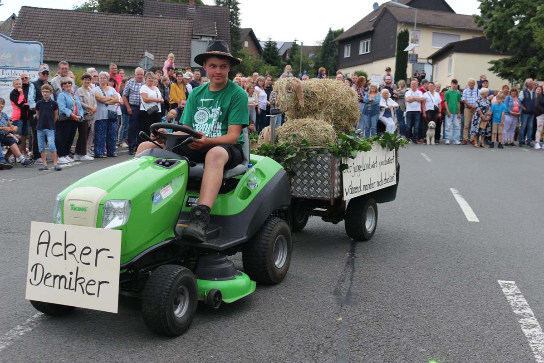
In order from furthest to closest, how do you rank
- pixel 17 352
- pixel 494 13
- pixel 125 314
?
pixel 494 13
pixel 125 314
pixel 17 352

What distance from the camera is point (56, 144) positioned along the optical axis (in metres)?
13.7

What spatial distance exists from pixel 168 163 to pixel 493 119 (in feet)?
63.8

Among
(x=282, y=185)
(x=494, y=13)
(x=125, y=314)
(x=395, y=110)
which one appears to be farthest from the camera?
(x=494, y=13)

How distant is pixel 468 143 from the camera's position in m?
23.3

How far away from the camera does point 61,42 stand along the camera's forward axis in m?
46.6

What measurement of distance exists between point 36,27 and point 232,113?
47.1 meters

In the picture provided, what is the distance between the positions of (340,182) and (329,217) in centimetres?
87

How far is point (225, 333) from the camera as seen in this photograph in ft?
13.9

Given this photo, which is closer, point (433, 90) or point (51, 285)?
point (51, 285)

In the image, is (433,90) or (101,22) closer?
(433,90)

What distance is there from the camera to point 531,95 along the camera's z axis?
2181 cm

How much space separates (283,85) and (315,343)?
421 cm

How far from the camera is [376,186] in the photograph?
7207 mm

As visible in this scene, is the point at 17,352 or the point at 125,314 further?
the point at 125,314

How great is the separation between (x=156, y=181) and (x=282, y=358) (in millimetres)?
1443

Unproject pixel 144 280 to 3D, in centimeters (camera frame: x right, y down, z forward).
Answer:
(-90, 69, 431)

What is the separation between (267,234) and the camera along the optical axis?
5.14m

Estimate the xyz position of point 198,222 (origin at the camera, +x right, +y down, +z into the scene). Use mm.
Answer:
(-528, 294, 4449)

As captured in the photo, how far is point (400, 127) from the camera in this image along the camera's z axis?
22203mm

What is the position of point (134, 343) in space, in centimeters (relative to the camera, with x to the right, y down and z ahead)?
(-89, 105, 398)

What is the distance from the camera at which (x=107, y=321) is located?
4363mm

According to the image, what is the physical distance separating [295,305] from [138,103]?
438 inches
